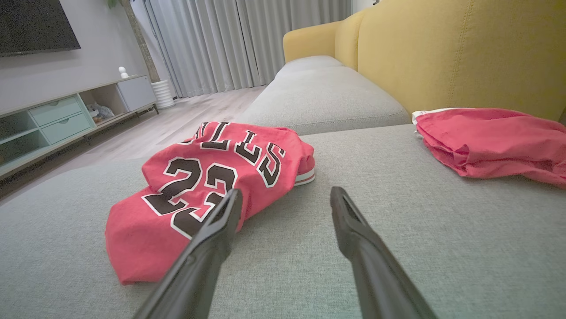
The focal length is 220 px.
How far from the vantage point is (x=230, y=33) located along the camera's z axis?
3.24 metres

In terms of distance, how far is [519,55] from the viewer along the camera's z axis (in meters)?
0.42

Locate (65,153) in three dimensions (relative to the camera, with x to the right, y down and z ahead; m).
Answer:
(-2.068, -0.228, 1.985)

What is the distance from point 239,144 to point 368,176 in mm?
159

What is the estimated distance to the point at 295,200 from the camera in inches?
9.64

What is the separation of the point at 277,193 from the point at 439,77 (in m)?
0.55

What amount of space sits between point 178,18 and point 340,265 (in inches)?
165.91

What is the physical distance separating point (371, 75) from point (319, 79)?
296 mm

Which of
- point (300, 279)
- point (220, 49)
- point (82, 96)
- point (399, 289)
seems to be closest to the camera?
point (399, 289)

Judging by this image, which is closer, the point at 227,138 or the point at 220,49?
the point at 227,138

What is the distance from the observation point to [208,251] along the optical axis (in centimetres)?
7.3

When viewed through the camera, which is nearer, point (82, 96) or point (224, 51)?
point (82, 96)

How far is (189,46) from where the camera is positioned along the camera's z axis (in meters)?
3.39

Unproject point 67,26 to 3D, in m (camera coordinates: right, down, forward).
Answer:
(-2.097, -1.461, 1.975)

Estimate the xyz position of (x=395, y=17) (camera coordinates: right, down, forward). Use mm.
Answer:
(384, -549, 731)

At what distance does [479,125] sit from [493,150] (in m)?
0.07

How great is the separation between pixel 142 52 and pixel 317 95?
10.692 feet

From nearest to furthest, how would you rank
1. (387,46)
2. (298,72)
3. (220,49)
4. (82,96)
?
(387,46), (298,72), (82,96), (220,49)

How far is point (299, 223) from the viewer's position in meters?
0.22

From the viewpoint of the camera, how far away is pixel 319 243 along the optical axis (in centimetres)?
19.4

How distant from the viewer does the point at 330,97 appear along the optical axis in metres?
0.70

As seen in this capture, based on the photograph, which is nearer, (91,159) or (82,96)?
(91,159)

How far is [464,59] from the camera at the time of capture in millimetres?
450
